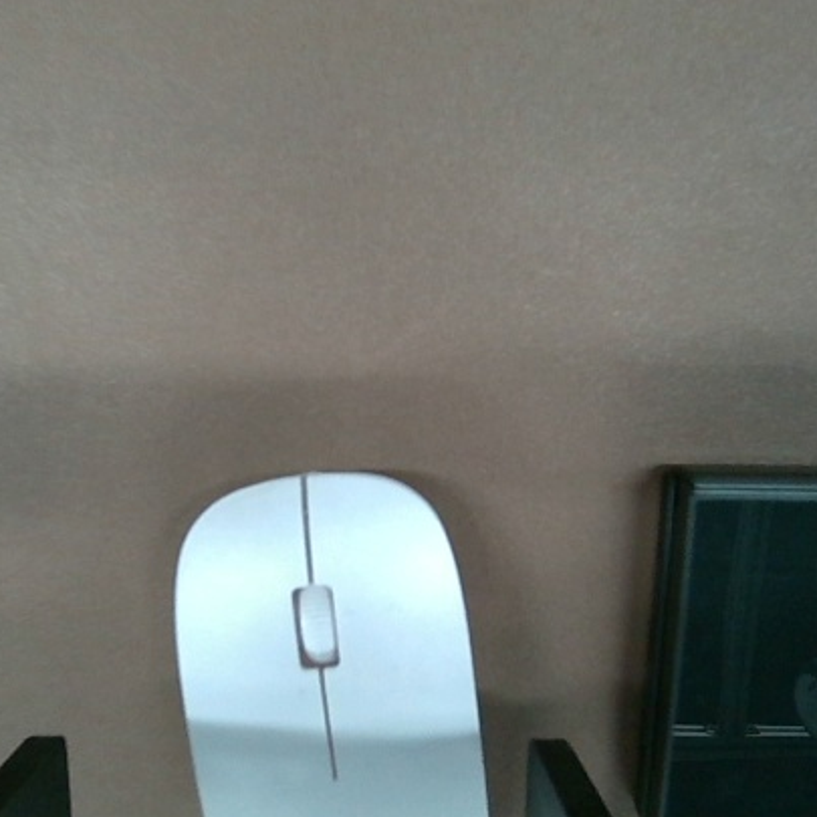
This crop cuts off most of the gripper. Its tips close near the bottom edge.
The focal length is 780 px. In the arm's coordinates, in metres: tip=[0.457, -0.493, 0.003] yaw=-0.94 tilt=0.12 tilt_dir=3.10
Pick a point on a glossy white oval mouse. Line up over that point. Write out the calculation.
Glossy white oval mouse: pixel (331, 705)
Where the gripper would land: (298, 784)
Offset right in the image: about 0.009 m
Offset up in the image: about 0.026 m
Image right, in the arm's axes = (cos(yaw), sin(yaw)) = (cos(-0.94), sin(-0.94)) = (0.590, -0.808)
Image up, in the arm's axes = (-sin(yaw), cos(yaw)) = (0.808, 0.590)
Move = offset right * image right + offset up * image up = 0.009 * (0.590, -0.808) + 0.026 * (0.808, 0.590) = (0.026, 0.008) m
Goal = tip + move = (0.457, -0.493) + (0.026, 0.008) = (0.483, -0.485) m
Length of the move = sqrt(0.026^2 + 0.008^2) = 0.027 m
Lined up before moving (within 0.02 m)? 0.027 >= 0.02, so no
